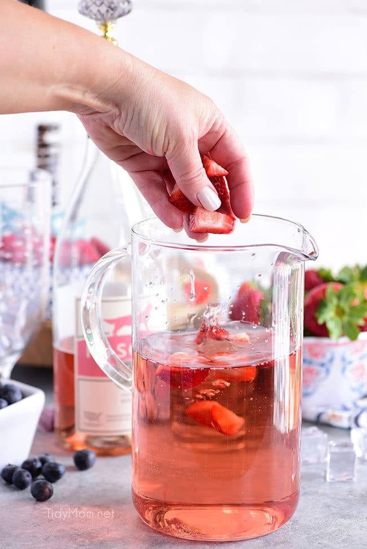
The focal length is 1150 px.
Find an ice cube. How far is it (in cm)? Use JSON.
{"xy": [340, 462], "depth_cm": 96.1}
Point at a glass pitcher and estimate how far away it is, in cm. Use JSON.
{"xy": [212, 375], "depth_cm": 80.1}
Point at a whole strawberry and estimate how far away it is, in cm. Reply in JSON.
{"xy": [247, 304], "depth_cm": 82.5}
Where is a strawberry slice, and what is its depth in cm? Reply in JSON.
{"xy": [215, 416], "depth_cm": 80.3}
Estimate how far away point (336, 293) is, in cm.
111.7
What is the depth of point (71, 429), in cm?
102.4
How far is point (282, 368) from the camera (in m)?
0.824
